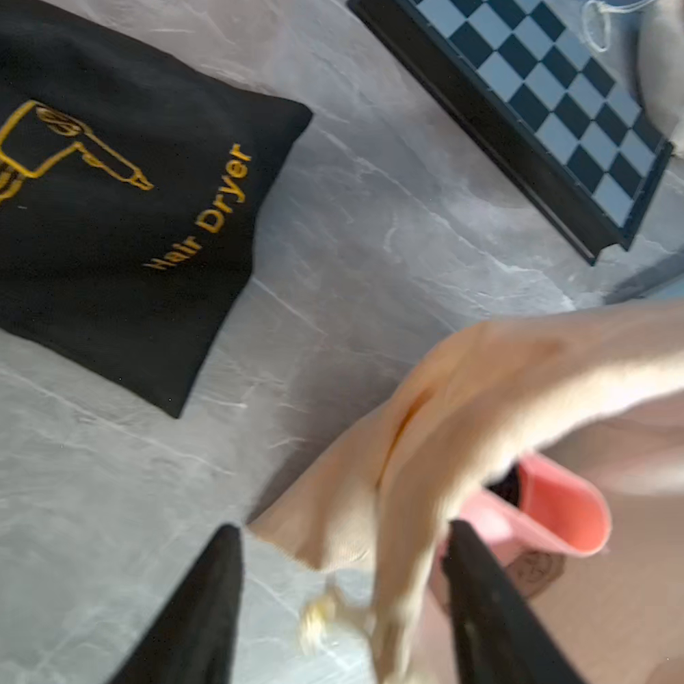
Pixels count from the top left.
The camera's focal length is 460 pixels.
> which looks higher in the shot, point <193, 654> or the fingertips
the fingertips
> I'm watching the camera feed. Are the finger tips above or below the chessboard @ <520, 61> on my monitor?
below
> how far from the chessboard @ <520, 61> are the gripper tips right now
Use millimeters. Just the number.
430
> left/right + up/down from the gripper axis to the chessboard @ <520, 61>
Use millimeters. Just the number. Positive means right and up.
[158, 71]
